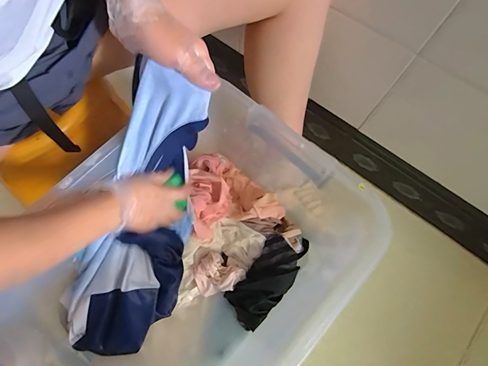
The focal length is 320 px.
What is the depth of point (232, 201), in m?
0.564
